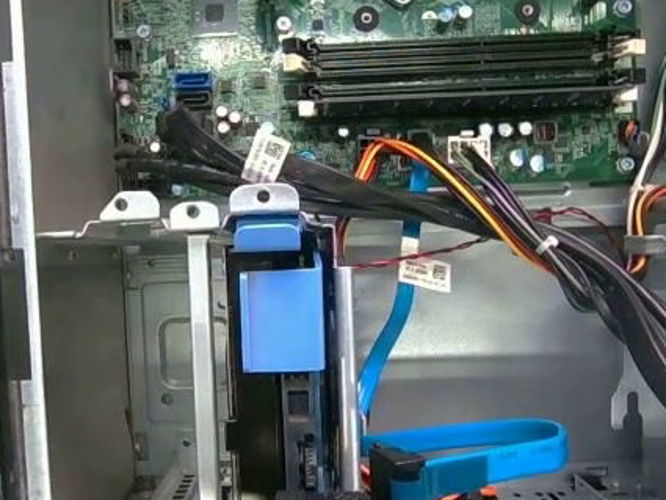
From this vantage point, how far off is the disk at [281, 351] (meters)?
0.157 m.
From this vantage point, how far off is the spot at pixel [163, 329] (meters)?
0.308 m.
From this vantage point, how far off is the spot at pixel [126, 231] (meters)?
0.164 m.
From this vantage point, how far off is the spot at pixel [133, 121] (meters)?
0.290 m.
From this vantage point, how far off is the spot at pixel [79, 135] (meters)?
0.233 m.
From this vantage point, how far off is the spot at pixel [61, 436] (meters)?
0.198 m.
